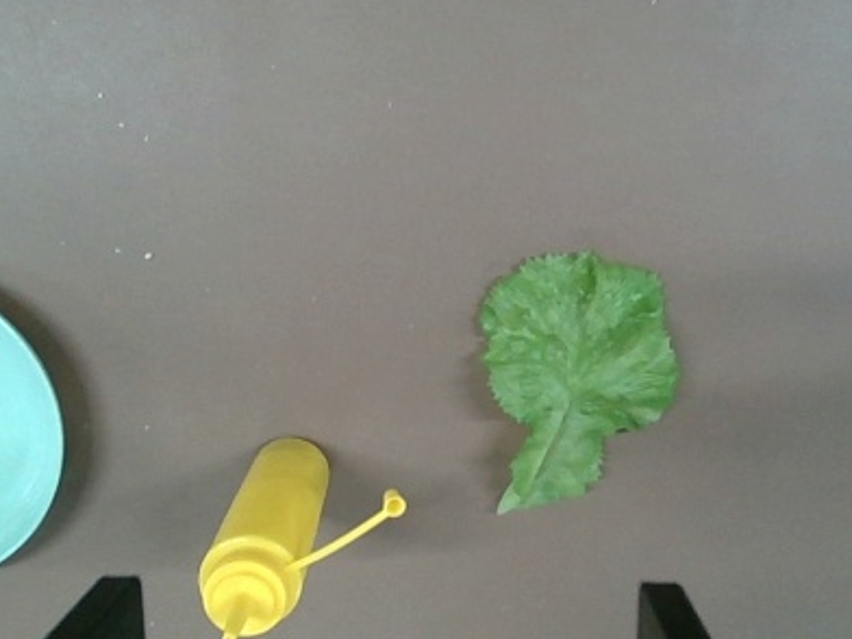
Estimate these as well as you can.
If you want to line up with the lettuce located at [581, 348], is it a left or a right move?
(1) right (2) left
-> 1
How far ahead along the tool axis is the lettuce located at [581, 348] from the TCP?
(1) 0.337 m (2) 0.675 m
-> 1
